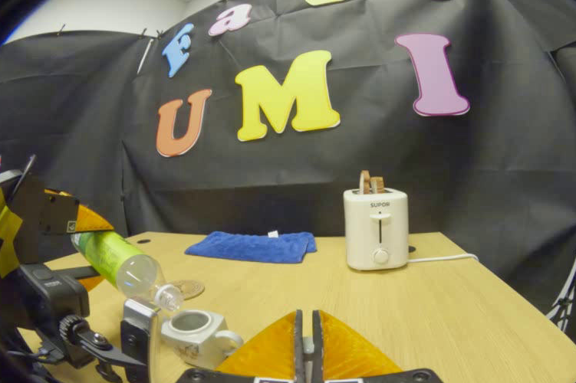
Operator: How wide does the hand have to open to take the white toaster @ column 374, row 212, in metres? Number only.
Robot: 0.116
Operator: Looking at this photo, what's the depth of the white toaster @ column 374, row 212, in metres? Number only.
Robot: 0.422
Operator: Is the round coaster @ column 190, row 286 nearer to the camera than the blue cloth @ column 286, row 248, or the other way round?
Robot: round coaster
